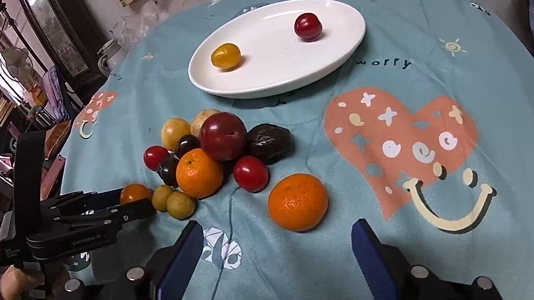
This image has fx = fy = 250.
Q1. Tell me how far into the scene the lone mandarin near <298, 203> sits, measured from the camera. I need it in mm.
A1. 167 mm, roughly.

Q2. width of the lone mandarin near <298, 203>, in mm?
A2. Maybe 43 mm.

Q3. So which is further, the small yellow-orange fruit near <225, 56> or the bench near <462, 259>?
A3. The farther one is the small yellow-orange fruit.

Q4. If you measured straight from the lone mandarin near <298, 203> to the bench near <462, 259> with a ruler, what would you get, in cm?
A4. Just about 13.0 cm.

